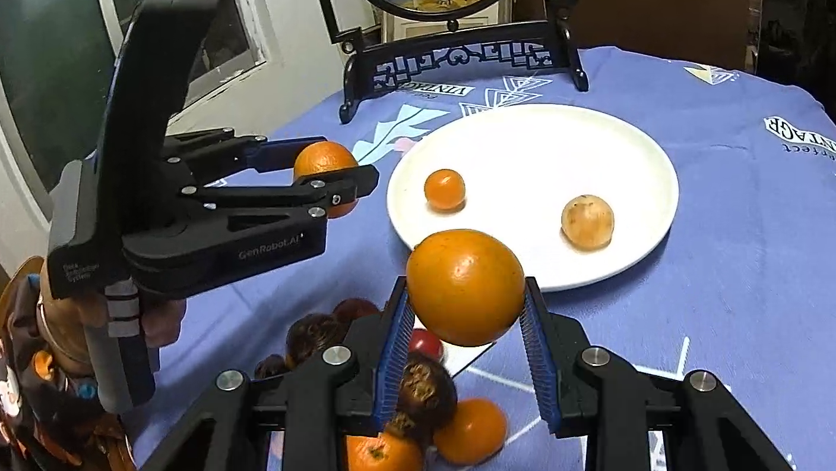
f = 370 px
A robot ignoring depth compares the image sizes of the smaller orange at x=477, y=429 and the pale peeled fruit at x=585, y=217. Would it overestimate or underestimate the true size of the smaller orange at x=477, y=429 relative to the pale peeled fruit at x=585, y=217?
overestimate
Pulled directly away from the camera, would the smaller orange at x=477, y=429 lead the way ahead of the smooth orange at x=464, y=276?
yes
